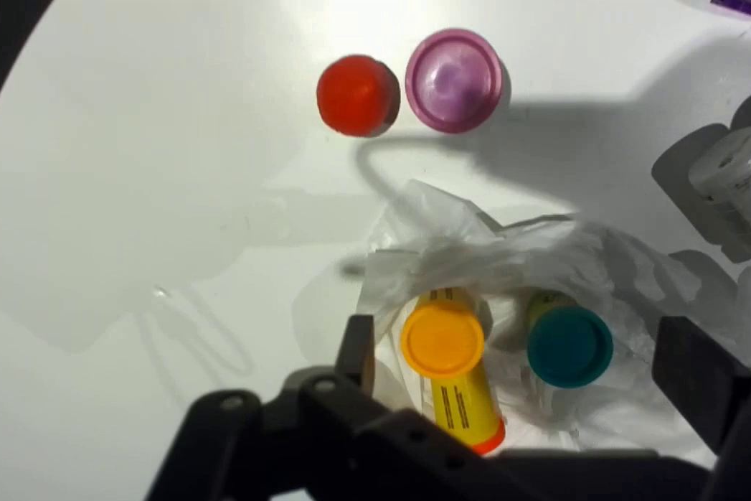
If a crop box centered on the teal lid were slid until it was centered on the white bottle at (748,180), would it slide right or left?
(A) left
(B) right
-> (B) right
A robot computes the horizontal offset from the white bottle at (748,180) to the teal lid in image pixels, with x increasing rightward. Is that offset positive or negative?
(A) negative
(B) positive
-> (A) negative
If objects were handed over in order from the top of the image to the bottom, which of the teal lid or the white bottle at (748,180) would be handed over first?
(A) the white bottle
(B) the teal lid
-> (A) the white bottle
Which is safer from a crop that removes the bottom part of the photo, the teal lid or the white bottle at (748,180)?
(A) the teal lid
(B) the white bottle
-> (B) the white bottle
